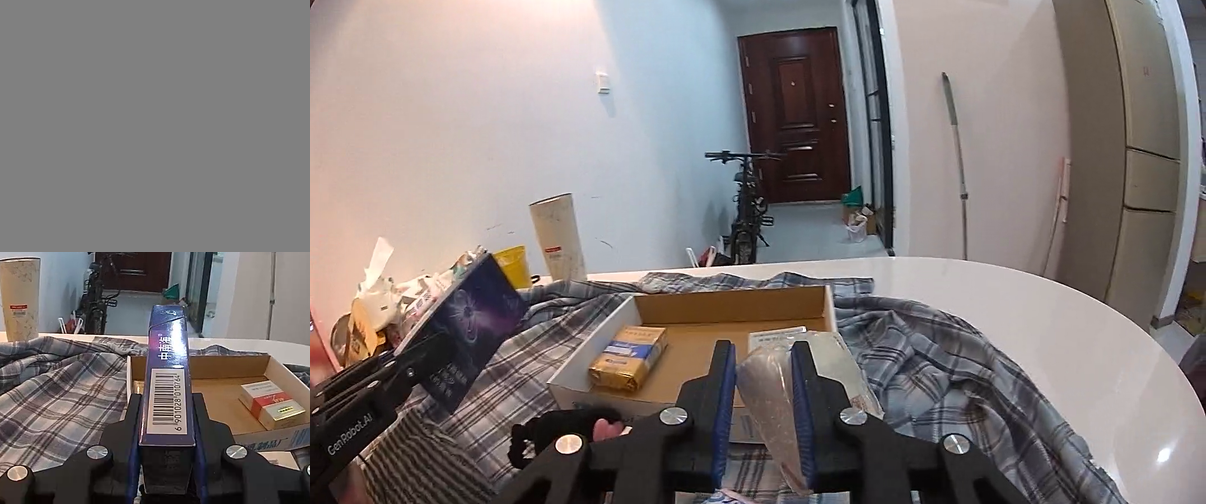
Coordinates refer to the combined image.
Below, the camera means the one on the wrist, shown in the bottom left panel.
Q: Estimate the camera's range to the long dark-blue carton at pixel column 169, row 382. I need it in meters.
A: around 0.107 meters
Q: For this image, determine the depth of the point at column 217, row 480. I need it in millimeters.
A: around 71 millimeters
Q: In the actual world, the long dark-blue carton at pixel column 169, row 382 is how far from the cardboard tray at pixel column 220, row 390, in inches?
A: around 11.7 inches
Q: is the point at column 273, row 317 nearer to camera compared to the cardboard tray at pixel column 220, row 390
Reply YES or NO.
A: NO
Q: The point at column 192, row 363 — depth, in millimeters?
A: around 406 millimeters
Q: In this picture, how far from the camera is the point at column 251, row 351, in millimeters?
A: around 555 millimeters
